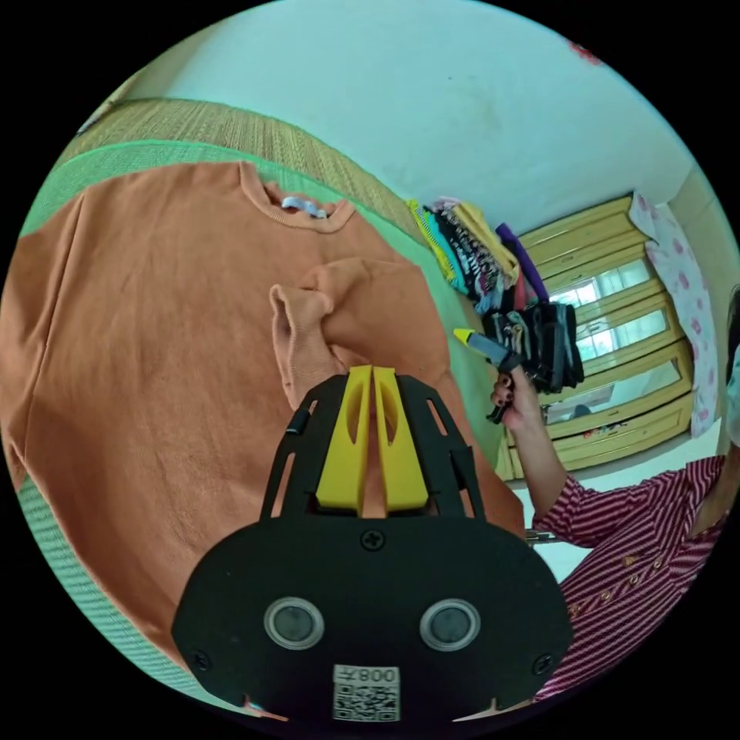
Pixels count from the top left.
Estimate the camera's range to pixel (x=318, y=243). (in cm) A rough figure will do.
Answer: 21cm from the camera.
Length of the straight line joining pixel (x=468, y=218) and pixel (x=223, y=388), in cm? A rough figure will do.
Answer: Roughly 74cm.
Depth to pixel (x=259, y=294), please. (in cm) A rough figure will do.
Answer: 15cm from the camera.
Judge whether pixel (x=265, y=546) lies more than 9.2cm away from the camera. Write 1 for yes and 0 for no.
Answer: 0
